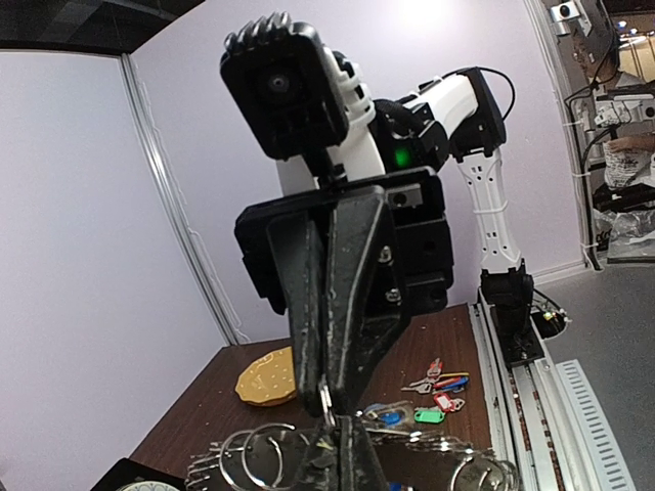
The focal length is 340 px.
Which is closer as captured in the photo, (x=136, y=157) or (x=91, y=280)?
(x=91, y=280)

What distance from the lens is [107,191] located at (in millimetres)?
708

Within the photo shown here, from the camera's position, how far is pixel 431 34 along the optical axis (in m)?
0.612

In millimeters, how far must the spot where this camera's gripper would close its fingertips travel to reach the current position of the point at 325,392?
14

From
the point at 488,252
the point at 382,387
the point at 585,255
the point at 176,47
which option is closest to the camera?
the point at 488,252

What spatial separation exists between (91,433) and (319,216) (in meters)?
0.711

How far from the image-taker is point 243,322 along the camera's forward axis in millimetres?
1001

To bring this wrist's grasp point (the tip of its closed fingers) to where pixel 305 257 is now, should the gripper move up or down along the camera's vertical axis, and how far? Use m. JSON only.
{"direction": "up", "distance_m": 0.052}

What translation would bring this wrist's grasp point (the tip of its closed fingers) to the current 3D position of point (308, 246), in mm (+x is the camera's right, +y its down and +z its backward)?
(-12, -56, -35)

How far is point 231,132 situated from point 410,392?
0.714 meters

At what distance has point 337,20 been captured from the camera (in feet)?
2.116

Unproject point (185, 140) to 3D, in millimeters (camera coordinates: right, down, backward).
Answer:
(-412, -312, -839)

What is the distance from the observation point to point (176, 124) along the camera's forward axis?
32.62 inches

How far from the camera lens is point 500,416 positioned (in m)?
0.417

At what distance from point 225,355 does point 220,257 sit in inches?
11.01

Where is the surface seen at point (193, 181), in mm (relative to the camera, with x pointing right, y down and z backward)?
(-395, -203, -877)

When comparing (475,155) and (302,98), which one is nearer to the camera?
(302,98)

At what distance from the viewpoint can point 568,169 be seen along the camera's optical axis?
63.4 centimetres

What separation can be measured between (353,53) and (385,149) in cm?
55.6

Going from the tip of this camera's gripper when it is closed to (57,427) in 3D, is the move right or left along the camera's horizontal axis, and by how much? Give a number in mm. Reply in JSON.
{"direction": "left", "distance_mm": 528}

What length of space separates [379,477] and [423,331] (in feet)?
2.215

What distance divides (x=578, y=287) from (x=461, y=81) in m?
0.512

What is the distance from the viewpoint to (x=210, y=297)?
0.974 meters

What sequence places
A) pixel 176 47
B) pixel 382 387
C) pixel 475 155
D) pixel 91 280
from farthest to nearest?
1. pixel 176 47
2. pixel 91 280
3. pixel 382 387
4. pixel 475 155

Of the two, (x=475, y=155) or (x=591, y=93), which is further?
(x=591, y=93)

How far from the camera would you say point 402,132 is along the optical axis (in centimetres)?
25.0

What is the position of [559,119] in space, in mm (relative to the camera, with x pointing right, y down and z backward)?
(482, -297, -603)
